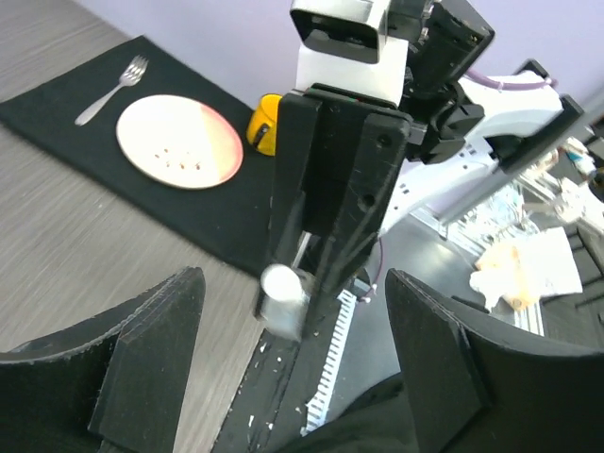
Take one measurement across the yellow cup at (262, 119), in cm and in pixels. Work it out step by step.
Physical span ≈ 10.5 cm
Edge pixels: (259, 152), (265, 95)
Apparent span = sqrt((265 - 259)^2 + (152 - 95)^2) = 57 px
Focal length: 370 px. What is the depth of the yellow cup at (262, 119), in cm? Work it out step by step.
Distance from the camera = focal length * physical span / apparent span = 370 * 10.5 / 57 = 68.2 cm
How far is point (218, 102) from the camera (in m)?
0.744
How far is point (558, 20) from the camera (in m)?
0.555
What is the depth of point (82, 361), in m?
0.065
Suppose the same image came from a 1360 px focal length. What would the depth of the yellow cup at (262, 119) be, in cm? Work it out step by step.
Distance from the camera = focal length * physical span / apparent span = 1360 * 10.5 / 57 = 250.5 cm
